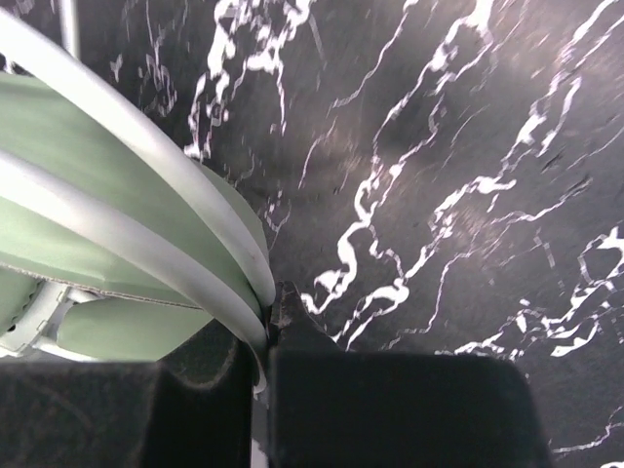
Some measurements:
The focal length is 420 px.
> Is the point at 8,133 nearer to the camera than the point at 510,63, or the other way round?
the point at 8,133
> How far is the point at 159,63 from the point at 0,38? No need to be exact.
around 0.23 m
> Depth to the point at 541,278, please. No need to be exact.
around 0.28 m
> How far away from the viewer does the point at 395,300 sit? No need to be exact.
around 0.32 m
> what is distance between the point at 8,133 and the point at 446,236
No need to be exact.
around 0.25 m
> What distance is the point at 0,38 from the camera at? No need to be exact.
around 0.08 m
